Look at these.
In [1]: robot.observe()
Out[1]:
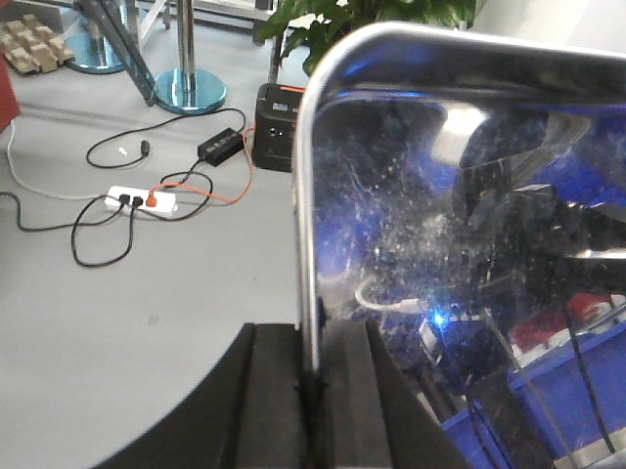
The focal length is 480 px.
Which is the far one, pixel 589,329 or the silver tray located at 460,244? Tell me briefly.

It would be pixel 589,329.

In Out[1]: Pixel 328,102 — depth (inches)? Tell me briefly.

Somewhere near 6.6 inches.

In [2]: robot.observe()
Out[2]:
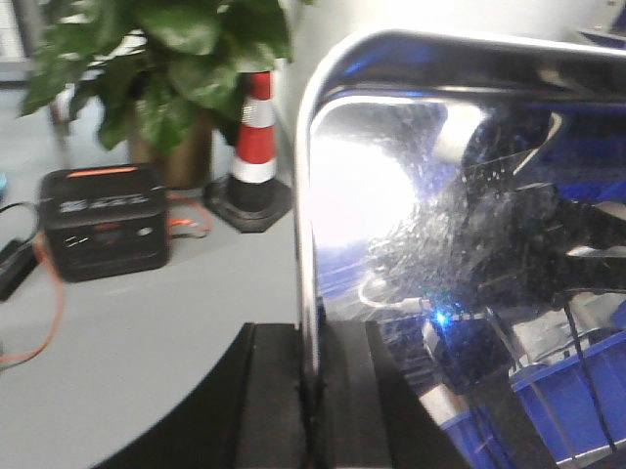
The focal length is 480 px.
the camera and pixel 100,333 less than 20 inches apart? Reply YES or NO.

NO.

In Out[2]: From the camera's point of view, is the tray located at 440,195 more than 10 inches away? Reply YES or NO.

NO.

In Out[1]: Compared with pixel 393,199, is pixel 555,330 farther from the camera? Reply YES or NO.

YES.

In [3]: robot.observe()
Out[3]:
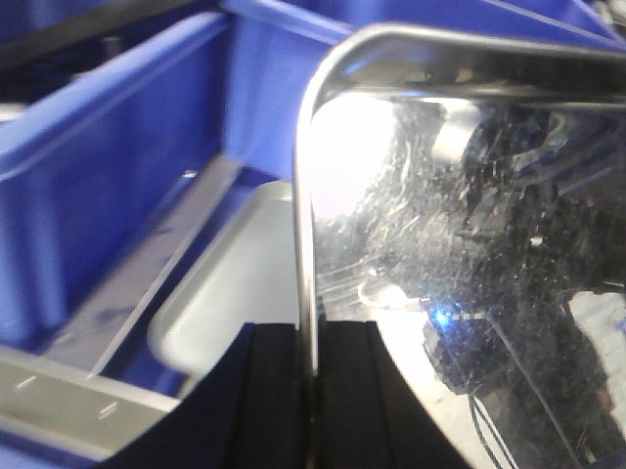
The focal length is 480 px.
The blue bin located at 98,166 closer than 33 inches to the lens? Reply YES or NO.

YES.

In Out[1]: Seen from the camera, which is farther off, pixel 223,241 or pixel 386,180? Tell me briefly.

Probably pixel 223,241.

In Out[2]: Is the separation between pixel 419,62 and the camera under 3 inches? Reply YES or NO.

NO.

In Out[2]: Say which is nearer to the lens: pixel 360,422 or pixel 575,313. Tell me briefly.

Pixel 360,422 is the nearer one.

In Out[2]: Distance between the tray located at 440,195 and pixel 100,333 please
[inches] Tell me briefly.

About 44.9 inches.

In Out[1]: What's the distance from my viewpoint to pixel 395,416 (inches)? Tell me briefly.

That's 3.1 inches.

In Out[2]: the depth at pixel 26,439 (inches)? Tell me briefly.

About 39.1 inches.

